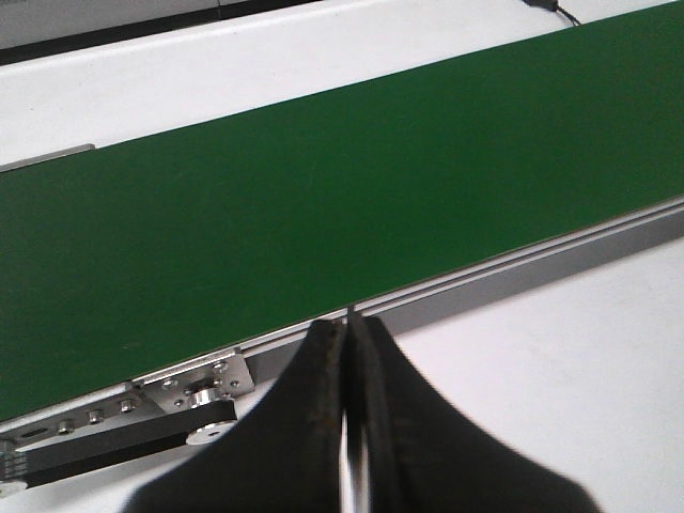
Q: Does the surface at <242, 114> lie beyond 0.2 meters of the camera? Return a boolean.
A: true
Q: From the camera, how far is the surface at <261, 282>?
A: It's about 0.278 meters away.
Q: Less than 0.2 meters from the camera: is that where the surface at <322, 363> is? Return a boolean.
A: true
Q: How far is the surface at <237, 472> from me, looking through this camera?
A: That's 0.062 meters.
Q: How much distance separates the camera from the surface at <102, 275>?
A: Its depth is about 0.280 meters.
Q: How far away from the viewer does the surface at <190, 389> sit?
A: It's about 0.273 meters away.
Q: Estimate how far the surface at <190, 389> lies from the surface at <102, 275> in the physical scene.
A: Best guess: 0.077 meters.
